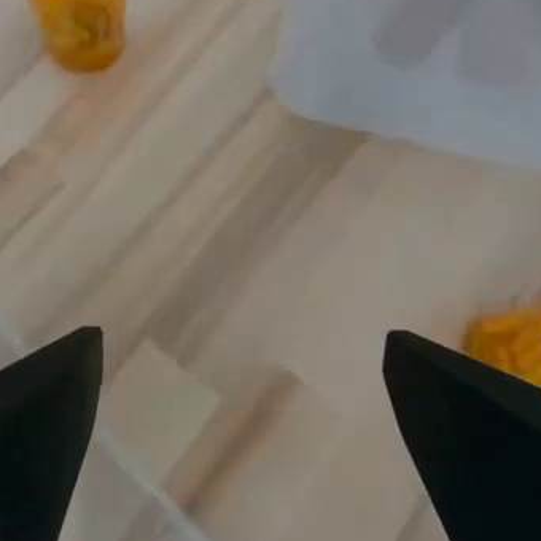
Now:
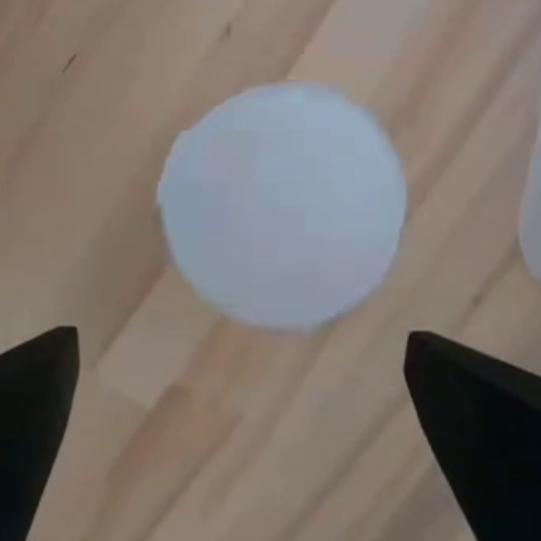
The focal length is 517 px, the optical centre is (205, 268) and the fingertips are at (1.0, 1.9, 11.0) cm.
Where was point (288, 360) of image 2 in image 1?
[107, 142]
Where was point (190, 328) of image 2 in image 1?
[39, 113]
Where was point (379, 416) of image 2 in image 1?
[163, 203]
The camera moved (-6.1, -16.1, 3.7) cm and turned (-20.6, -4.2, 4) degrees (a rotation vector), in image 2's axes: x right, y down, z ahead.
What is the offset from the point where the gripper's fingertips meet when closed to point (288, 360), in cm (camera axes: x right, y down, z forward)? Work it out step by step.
Match in image 1: (107, 142)
Lens distortion: small
Without the rotation = (107, 142) rotated by (20.6, 4.2, -4) degrees = (116, -73)
Shift in y = -73 - 360 = -433 px
Pixels from centre = -73 - 268 = -341 px
Depth = (focal length * move down - pixels from centre * move ahead) / shift = (517 * (-16.1) - (-341) * 3.7) / (-433) = (-8323.7 - (-1261.7)) / (-433) = -7062 / (-433) = 16.3 cm
Right of the camera = (x - centre x) * depth / focal length = (288 - 205) * 16.3 / 517 = 2.6 cm
Down from the camera = (y - centre y) * depth / focal length = (360 - 268) * 16.3 / 517 = 2.9 cm
From the fingertips = (right, down, depth) - fingertips = (2.6, 2.9, 16.3) - (1.0, 1.9, 11.0) = (1.6, 1.0, 5.3) cm
Between the fingers? no
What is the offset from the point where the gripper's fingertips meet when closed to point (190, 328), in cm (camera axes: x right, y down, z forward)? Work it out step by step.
Match in image 1: (39, 113)
Lens distortion: small
Without the rotation = (39, 113) rotated by (20.6, 4.2, -4) degrees = (33, -104)
Shift in y = -104 - 328 = -432 px
Pixels from centre = -104 - 268 = -372 px
Depth = (focal length * move down - pixels from centre * move ahead) / shift = (517 * (-16.1) - (-372) * 3.7) / (-432) = (-8323.7 - (-1376.4)) / (-432) = -6947.3 / (-432) = 16.1 cm
Right of the camera = (x - centre x) * depth / focal length = (190 - 205) * 16.1 / 517 = -0.5 cm
Down from the camera = (y - centre y) * depth / focal length = (328 - 268) * 16.1 / 517 = 1.9 cm
From the fingertips = (right, down, depth) - fingertips = (-0.5, 1.9, 16.1) - (1.0, 1.9, 11.0) = (-1.5, 0.0, 5.1) cm
Between the fingers? no
